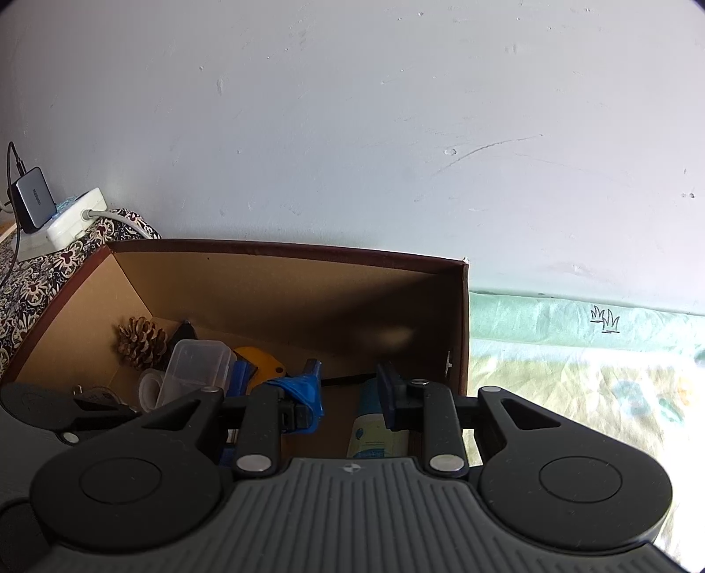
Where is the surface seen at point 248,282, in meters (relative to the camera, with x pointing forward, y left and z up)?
(0.242, 0.080, 0.004)

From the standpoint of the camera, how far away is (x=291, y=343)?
28.3 centimetres

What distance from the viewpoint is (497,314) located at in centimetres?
23.8

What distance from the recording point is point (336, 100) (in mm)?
195

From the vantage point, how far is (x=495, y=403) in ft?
0.275

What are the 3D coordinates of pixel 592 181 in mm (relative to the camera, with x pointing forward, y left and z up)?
(174, -165, 74)

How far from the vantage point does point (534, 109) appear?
160 mm

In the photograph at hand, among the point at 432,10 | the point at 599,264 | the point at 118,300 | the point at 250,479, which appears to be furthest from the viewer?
the point at 118,300

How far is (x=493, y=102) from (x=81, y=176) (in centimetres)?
46.6

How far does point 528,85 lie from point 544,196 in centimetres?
7.9

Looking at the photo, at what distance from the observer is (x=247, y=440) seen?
0.064m

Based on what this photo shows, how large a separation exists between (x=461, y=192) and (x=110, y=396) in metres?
0.299

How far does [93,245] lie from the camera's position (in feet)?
0.811

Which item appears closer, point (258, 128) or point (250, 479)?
point (250, 479)

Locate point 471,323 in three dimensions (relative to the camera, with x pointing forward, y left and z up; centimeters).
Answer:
(24.6, -9.2, -2.8)

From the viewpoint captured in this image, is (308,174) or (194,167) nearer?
(308,174)

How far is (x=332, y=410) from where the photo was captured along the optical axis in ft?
0.775

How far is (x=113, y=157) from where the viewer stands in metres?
0.271

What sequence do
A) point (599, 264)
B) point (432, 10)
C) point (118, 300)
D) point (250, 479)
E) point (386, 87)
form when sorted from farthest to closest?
point (118, 300), point (599, 264), point (386, 87), point (432, 10), point (250, 479)

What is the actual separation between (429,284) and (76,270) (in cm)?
31.2

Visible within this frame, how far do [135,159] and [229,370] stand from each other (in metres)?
0.241

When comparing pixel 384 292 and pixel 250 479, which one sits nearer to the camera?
pixel 250 479

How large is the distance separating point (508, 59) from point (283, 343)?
0.919 ft
